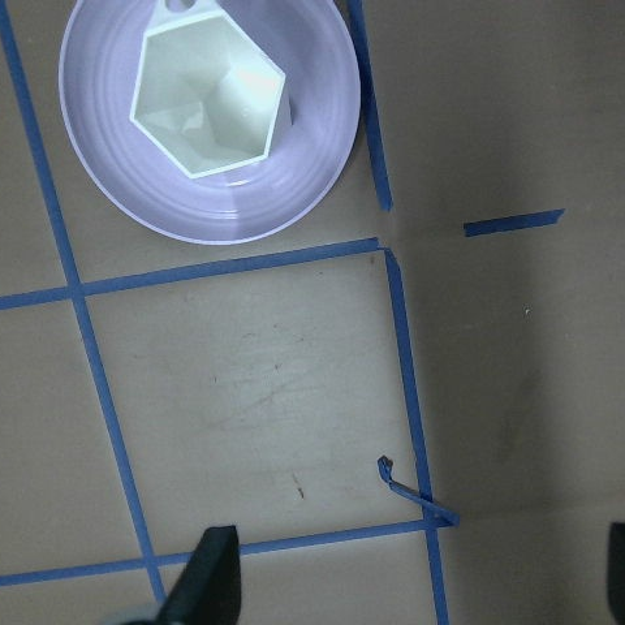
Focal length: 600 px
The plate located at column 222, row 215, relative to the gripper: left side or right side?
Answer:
Left.
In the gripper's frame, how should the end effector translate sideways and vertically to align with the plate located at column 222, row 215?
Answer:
Left by 126 millimeters and up by 99 millimeters.
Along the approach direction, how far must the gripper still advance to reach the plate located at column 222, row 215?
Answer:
283 millimeters.
